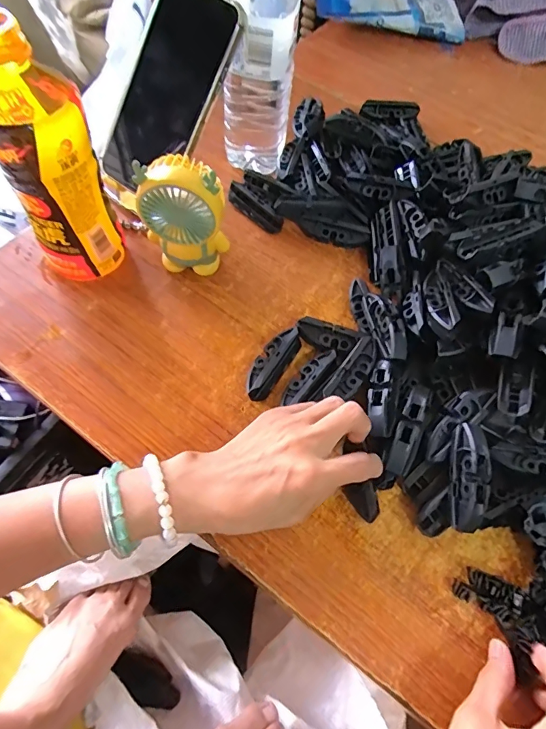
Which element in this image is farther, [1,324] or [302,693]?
[302,693]

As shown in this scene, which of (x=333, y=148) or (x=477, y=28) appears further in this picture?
(x=477, y=28)

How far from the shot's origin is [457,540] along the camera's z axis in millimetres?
318

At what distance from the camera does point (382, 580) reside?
0.303m

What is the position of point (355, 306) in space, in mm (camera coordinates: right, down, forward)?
(74, -51, 391)

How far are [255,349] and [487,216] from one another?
23.4 centimetres

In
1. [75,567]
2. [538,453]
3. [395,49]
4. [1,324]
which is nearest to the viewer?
[538,453]

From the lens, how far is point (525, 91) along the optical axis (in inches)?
23.80

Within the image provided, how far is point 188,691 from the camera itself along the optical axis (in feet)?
1.566

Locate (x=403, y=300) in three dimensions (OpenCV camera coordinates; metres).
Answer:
(0.113, -0.055, 0.380)

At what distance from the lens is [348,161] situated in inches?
18.61

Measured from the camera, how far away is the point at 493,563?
313mm

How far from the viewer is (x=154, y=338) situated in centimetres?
38.0

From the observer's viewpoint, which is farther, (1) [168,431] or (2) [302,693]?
(2) [302,693]

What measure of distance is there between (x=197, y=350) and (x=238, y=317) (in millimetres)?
50

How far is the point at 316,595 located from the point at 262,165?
0.431 meters

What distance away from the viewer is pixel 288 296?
0.412 metres

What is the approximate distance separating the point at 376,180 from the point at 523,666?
1.340 ft

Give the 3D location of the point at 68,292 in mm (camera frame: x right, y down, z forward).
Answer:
(-184, -65, 393)

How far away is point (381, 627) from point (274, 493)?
0.122 metres

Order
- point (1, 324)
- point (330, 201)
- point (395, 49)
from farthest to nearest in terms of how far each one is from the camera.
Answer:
point (395, 49) > point (330, 201) > point (1, 324)

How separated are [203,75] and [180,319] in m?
0.203

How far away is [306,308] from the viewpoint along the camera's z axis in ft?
1.335
